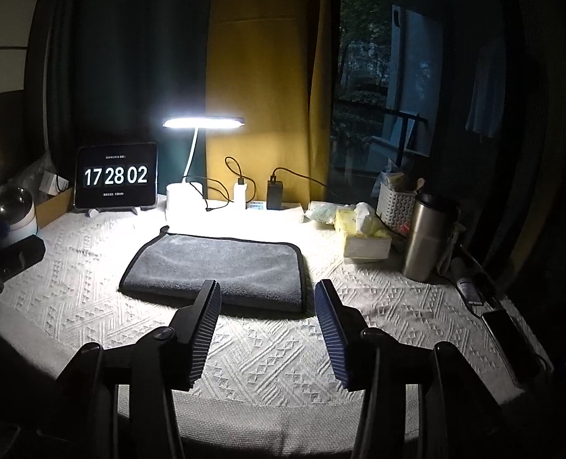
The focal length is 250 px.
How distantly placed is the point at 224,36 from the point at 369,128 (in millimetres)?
2292

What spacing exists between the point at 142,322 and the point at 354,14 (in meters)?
2.754

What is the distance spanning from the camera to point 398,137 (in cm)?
218.4

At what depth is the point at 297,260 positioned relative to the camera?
0.480 meters

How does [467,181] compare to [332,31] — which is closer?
[332,31]

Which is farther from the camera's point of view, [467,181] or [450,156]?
[450,156]

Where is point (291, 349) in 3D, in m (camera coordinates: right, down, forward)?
(0.013, 0.158, 0.307)

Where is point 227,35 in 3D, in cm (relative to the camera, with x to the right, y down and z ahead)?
(-12.5, -46.1, 46.3)

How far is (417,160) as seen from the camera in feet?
7.050

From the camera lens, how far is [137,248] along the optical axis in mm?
461

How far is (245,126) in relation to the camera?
58.9 centimetres

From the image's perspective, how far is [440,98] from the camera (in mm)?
1735

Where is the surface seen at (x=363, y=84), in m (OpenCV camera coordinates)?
(0.793, -1.368, 2.055)

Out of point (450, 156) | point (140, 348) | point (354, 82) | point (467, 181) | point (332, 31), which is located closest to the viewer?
point (140, 348)

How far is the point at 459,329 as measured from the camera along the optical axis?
32.6 centimetres

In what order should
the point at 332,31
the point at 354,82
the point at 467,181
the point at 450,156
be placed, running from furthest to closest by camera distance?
1. the point at 354,82
2. the point at 450,156
3. the point at 467,181
4. the point at 332,31

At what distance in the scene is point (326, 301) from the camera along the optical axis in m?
0.104

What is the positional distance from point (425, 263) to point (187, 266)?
44.0cm

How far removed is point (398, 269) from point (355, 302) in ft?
0.497

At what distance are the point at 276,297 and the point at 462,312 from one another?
13.45 inches

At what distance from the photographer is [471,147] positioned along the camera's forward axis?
4.871 feet

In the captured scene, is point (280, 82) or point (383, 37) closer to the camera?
point (280, 82)

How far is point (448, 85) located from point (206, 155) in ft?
7.143
